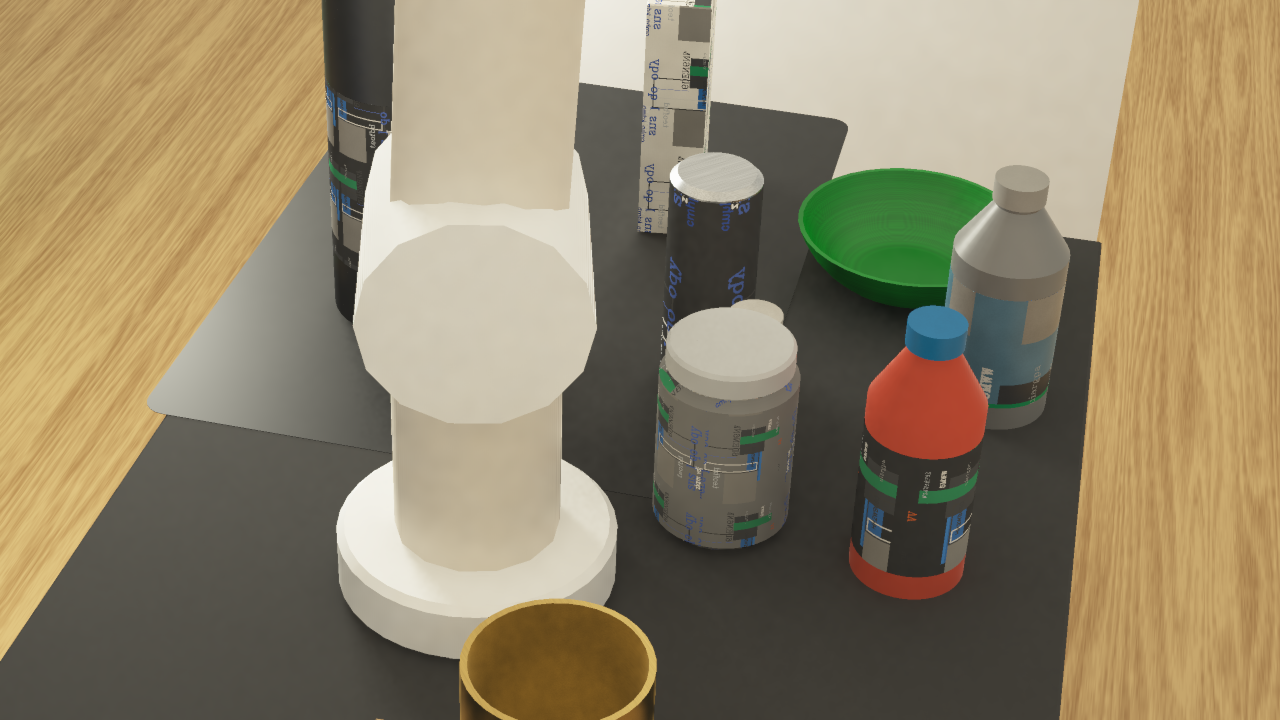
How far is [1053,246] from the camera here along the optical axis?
4.109 feet

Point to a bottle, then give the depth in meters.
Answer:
[919,462], 1.125 meters

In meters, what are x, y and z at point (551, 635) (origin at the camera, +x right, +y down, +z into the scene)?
(-0.037, 0.116, 0.948)

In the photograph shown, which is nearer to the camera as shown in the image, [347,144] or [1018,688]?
[1018,688]

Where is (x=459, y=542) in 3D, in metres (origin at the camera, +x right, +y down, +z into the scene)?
(-0.089, 0.090, 1.115)

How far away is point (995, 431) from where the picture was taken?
1301mm

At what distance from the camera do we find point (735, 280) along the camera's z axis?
1.280m

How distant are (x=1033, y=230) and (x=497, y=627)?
0.456 m

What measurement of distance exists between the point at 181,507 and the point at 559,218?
1.035 ft

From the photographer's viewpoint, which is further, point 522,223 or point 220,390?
point 220,390

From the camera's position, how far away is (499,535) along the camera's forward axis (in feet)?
3.657

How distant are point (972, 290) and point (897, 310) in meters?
0.146

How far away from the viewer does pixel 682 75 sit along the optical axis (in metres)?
1.402

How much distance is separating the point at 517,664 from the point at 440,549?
181mm

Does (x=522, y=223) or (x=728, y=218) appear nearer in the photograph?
(x=522, y=223)

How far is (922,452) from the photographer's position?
112.1 cm

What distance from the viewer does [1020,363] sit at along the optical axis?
1.277m

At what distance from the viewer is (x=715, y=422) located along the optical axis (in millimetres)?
1148
